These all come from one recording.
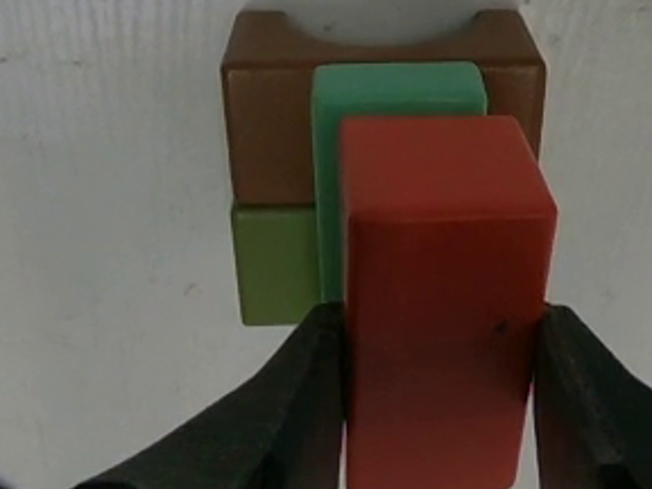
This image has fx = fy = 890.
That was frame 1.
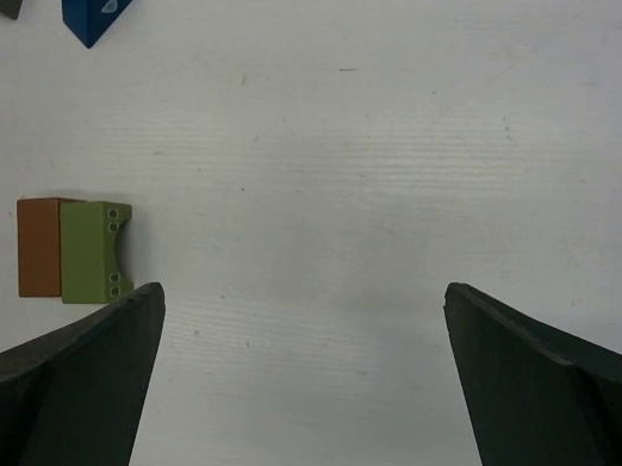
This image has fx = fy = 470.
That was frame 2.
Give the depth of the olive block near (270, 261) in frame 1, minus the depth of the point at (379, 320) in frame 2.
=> -0.084 m
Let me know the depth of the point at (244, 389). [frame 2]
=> 0.281 m
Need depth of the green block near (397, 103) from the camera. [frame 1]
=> 0.151 m
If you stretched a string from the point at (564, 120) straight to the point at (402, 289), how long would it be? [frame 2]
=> 0.126 m
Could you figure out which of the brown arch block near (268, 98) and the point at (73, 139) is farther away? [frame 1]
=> the point at (73, 139)
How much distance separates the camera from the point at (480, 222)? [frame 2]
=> 0.257 m
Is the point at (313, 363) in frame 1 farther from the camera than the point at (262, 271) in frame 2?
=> no
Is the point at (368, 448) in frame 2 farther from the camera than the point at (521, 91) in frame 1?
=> yes
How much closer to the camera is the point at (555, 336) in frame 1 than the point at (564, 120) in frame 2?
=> 0.128 m
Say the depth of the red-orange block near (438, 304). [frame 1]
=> 0.131 m
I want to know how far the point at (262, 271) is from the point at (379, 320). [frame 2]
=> 0.074 m
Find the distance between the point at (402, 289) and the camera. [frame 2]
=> 0.264 m
